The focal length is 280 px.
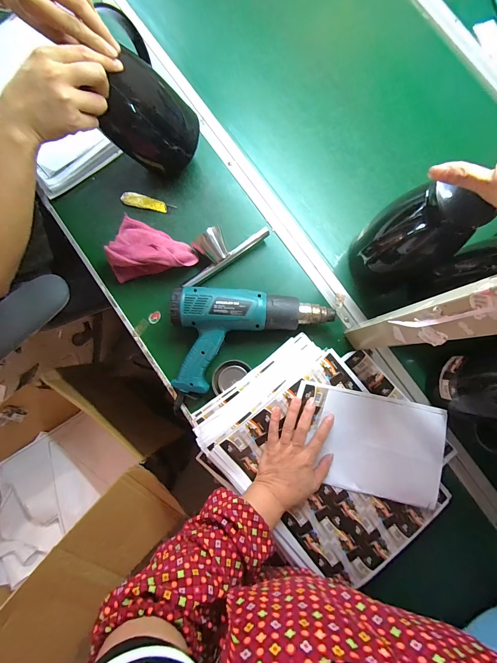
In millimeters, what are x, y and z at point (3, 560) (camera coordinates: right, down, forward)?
(-778, 725, 903)

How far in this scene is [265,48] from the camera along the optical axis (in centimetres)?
61.1

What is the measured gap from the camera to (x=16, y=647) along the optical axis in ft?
1.885

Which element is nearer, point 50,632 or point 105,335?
point 50,632

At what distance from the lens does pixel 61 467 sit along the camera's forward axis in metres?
0.930

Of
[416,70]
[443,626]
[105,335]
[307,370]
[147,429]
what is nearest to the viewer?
[443,626]

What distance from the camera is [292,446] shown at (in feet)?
1.483

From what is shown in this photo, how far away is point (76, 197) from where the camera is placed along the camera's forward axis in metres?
0.561

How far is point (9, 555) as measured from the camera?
914 mm

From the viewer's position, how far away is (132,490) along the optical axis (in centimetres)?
70.5

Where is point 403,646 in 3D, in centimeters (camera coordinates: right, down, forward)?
(12.4, 25.2, 22.8)

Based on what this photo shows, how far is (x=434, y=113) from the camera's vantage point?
1.901 feet

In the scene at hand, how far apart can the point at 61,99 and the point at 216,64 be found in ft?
1.400

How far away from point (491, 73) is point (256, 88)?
1.612ft

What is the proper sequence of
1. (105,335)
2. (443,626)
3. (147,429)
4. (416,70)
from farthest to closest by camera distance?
(105,335) > (147,429) > (416,70) > (443,626)

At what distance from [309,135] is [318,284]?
312mm

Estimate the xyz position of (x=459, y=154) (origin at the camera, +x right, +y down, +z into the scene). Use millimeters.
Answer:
(416, -349, 561)

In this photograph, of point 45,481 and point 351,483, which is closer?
point 351,483

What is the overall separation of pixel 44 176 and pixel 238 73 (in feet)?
1.474

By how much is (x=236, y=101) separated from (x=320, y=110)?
0.175 meters

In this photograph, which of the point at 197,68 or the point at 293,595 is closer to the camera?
the point at 293,595

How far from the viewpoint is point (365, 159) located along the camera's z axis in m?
0.577

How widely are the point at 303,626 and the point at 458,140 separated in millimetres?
788
